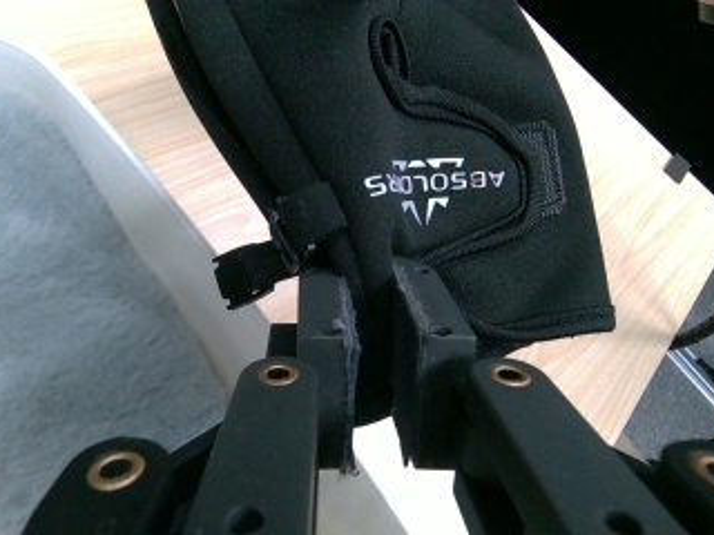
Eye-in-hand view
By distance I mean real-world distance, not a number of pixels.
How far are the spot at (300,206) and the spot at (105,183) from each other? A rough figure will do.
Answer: 0.13 m
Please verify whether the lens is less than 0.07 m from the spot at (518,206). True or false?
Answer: false
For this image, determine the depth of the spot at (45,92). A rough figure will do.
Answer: 0.18 m
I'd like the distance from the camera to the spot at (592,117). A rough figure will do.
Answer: 0.51 m
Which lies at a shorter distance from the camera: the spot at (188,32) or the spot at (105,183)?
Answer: the spot at (188,32)
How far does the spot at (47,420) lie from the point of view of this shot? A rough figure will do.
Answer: 0.15 m
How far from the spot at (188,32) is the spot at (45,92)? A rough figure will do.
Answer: 0.13 m
